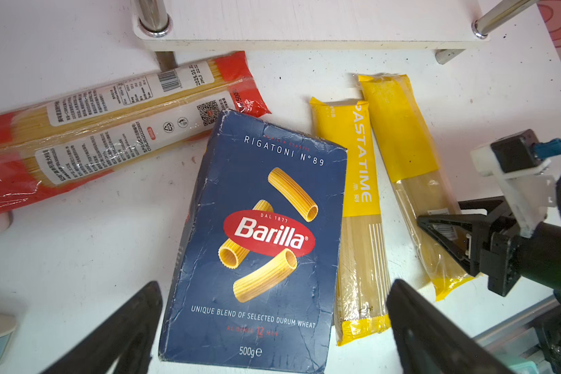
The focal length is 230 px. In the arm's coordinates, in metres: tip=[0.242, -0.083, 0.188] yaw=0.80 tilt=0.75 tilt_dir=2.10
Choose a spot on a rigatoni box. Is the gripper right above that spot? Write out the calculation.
Rigatoni box: pixel (249, 312)
Where the gripper would land: (239, 262)
Gap right in the image ~ 0.009 m
Gap up in the image ~ -0.037 m
Image right, in the arm's axes = (cos(yaw), sin(yaw)) = (cos(0.80), sin(0.80)) = (0.697, 0.717)
Image up, in the arm's axes = (-sin(yaw), cos(yaw)) = (-0.717, 0.697)
Move = gap right * image right + gap up * image up = 0.009 * (0.697, 0.717) + (-0.037) * (-0.717, 0.697) = (0.033, -0.019) m
Target = tip + move = (0.242, -0.083) + (0.033, -0.019) = (0.275, -0.102) m
Distance to move = sqrt(0.033**2 + (-0.019)**2) = 0.038 m
Lined up (within 0.02 m)? 0.038 >= 0.02, so no
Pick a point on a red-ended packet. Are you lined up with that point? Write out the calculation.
Red-ended packet: pixel (26, 159)
Where the gripper would land: (239, 262)
Gap right in the image ~ -0.189 m
Gap up in the image ~ 0.083 m
Image right, in the arm's axes = (cos(yaw), sin(yaw)) = (cos(0.80), sin(0.80)) = (0.697, 0.717)
Image up, in the arm's axes = (-sin(yaw), cos(yaw)) = (-0.717, 0.697)
Move = gap right * image right + gap up * image up = -0.189 * (0.697, 0.717) + 0.083 * (-0.717, 0.697) = (-0.191, -0.078) m
Target = tip + move = (0.242, -0.083) + (-0.191, -0.078) = (0.051, -0.161) m
Distance to move = sqrt((-0.191)**2 + (-0.078)**2) = 0.206 m
Lined up (within 0.02 m)? 0.206 >= 0.02, so no
